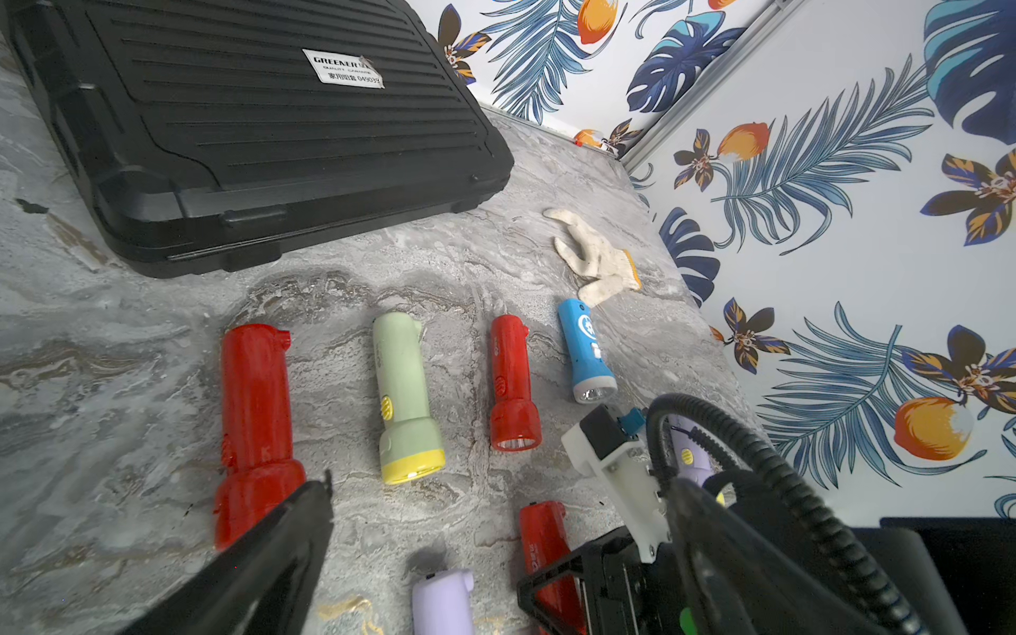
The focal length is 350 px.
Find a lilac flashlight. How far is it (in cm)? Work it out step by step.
Position in the image: (442, 614)
Edges: (412, 602), (469, 602)
Size in pixels = 469 − 412 = 57 px
Physical size ≈ 3.6 cm
Distance = focal length × physical size ÷ size in pixels = 350 × 3.6 ÷ 57 = 22.1 cm
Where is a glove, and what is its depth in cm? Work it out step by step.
Position in the image: (608, 263)
Edges: (573, 212), (613, 295)
Size in pixels = √((613 − 573)² + (295 − 212)²) = 92 px
Physical size ≈ 13.4 cm
Distance = focal length × physical size ÷ size in pixels = 350 × 13.4 ÷ 92 = 51.0 cm
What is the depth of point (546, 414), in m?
0.377
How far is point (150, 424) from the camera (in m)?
0.215
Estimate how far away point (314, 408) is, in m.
0.264
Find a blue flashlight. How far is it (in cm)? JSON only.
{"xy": [594, 384], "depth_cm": 37.8}
